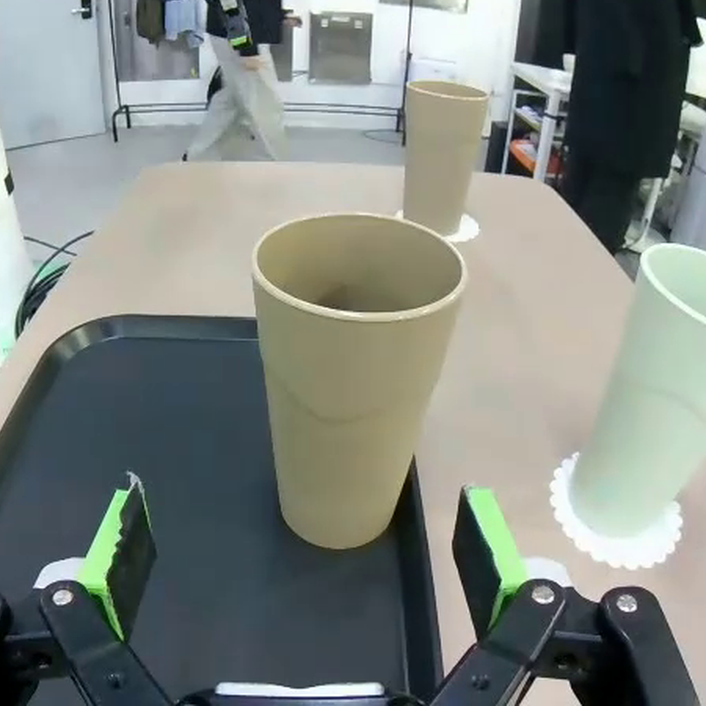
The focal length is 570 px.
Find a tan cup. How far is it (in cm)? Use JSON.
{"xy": [356, 377], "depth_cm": 20.2}
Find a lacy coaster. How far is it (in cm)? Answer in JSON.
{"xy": [615, 537], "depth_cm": 28.7}
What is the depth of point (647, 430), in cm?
24.3
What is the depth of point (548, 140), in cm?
250.1
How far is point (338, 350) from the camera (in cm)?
19.5
